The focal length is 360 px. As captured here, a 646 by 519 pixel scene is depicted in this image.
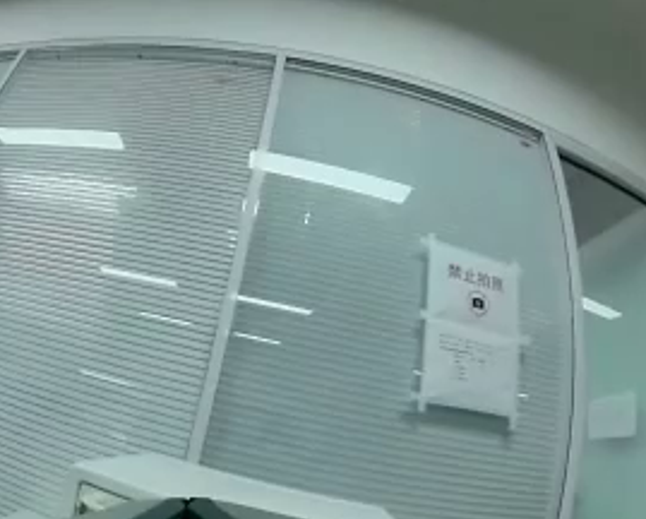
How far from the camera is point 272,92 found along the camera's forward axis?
3.982 ft

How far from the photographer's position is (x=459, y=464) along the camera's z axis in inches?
34.72

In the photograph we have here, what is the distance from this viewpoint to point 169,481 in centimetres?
35.1

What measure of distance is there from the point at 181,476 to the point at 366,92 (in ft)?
4.367

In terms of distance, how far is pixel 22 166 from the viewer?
902 millimetres

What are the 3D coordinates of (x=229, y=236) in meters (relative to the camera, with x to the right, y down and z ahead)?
(-0.247, -0.066, 0.968)

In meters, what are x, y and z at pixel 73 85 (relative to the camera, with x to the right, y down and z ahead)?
(-0.848, -0.691, 1.083)

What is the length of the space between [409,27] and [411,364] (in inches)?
55.69

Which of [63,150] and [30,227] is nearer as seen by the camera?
[30,227]

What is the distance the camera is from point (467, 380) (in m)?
0.966

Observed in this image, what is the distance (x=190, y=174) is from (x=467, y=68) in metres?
1.248

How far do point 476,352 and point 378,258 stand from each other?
14.58 inches

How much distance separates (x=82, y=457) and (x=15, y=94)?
1342mm

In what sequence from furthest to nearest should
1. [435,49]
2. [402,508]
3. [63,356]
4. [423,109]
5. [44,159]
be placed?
[435,49] > [423,109] > [44,159] > [402,508] > [63,356]

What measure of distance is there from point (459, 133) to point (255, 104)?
2.368ft

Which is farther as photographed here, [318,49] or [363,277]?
[318,49]

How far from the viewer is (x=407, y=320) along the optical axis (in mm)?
999

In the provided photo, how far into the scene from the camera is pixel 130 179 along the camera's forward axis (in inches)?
38.19

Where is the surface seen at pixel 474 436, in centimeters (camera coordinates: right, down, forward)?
(42.7, 44.3, 92.2)

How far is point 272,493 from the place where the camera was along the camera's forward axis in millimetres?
447

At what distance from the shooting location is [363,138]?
1229 mm

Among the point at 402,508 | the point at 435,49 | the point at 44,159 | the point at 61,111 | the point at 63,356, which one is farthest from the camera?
the point at 435,49

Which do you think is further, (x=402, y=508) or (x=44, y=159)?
(x=44, y=159)
